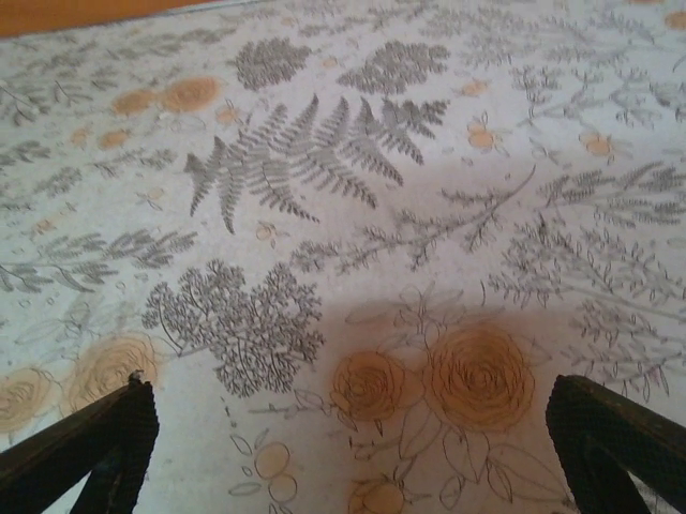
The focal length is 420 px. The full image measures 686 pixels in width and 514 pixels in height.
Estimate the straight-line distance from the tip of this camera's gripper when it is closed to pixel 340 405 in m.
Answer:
0.061

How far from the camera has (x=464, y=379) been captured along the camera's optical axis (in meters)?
0.154

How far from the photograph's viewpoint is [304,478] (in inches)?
5.57

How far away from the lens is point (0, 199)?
0.240 metres

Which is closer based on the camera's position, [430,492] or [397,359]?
[430,492]

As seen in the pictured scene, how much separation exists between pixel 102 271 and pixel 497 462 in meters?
0.191

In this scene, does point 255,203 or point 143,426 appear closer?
point 143,426

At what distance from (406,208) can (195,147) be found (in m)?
0.133

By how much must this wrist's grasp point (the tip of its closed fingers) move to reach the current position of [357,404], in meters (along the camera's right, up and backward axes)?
(0.003, -0.020, -0.057)

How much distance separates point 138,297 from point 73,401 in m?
0.049

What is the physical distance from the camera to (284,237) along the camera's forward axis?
0.201 metres

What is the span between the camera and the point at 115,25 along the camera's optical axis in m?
0.349

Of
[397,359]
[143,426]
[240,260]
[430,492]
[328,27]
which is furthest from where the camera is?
[328,27]

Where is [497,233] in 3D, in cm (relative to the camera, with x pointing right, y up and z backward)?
(6.9, 1.2, -18.7)

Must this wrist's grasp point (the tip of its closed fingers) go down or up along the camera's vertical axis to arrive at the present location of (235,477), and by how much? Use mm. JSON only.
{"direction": "down", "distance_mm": 43}

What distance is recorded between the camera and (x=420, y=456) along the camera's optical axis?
141mm

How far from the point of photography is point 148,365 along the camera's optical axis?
17.1 centimetres

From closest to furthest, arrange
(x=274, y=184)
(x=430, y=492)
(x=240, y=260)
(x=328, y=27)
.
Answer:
1. (x=430, y=492)
2. (x=240, y=260)
3. (x=274, y=184)
4. (x=328, y=27)

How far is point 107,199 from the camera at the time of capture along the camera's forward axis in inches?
9.05

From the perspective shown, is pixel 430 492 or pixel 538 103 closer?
pixel 430 492

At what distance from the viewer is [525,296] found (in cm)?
16.9

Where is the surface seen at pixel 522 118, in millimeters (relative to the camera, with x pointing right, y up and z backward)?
(98, 78, -228)

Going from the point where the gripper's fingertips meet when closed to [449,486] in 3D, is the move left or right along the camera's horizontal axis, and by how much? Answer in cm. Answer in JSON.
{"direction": "right", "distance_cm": 3.2}

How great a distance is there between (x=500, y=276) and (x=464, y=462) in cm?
7.5

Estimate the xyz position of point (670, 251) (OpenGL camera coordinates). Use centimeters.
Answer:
(13.6, 0.4, -17.3)

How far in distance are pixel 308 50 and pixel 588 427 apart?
0.287 metres

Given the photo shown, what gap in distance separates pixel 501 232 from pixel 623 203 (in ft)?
0.191
